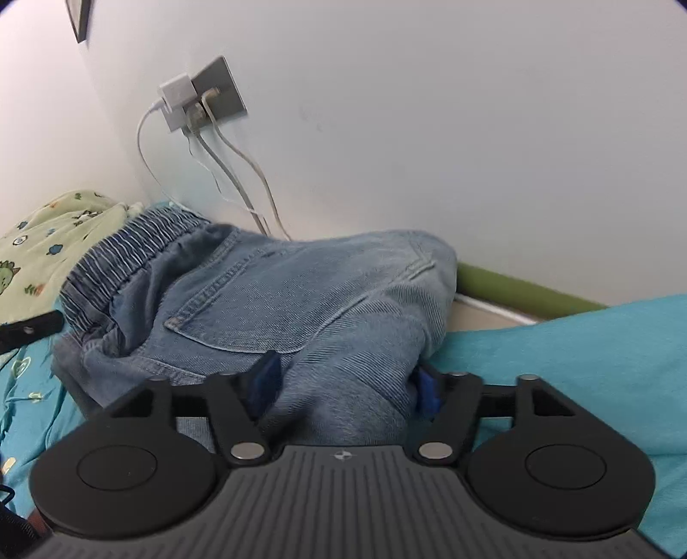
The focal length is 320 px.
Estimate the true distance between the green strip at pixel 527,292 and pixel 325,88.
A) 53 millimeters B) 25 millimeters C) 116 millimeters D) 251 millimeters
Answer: D
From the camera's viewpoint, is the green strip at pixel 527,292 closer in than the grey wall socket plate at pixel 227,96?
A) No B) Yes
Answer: B
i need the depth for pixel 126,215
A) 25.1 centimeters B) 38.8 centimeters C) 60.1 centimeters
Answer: C
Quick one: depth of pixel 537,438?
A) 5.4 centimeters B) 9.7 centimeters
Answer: A
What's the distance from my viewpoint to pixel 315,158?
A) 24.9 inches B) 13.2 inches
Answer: B
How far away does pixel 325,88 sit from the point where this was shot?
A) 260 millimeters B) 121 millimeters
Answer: A
